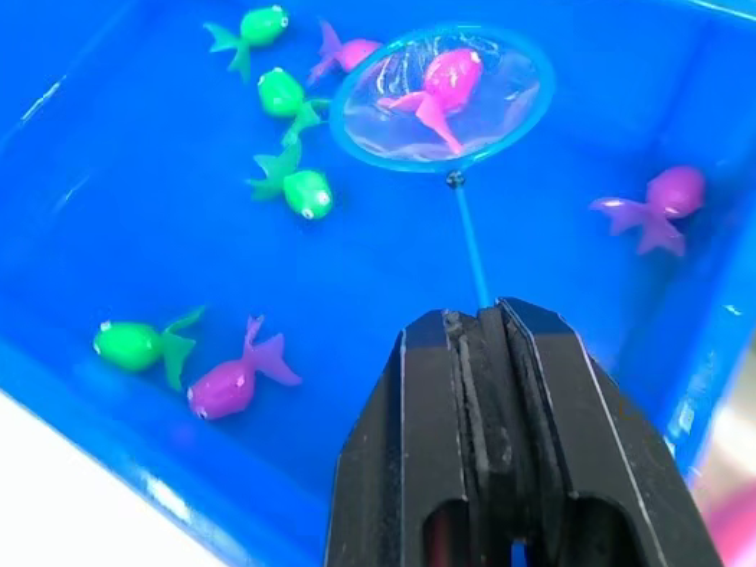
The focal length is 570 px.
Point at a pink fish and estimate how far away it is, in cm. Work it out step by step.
Pixel: (452, 75)
Edges: (422, 122), (470, 49)
Size in the image = sqrt((470 - 422)^2 + (122 - 49)^2) = 87 px
True size: about 3.1 cm
Distance = focal length * true size / size in the image = 570 * 3.1 / 87 = 20.3 cm
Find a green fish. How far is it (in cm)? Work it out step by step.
Pixel: (133, 347)
Edges: (107, 322), (192, 349)
Size in the image = sqrt((192 - 107)^2 + (349 - 322)^2) = 89 px
True size: about 3.4 cm
Distance = focal length * true size / size in the image = 570 * 3.4 / 89 = 21.8 cm
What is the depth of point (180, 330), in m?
0.216
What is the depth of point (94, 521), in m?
0.207
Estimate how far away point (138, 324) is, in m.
0.213
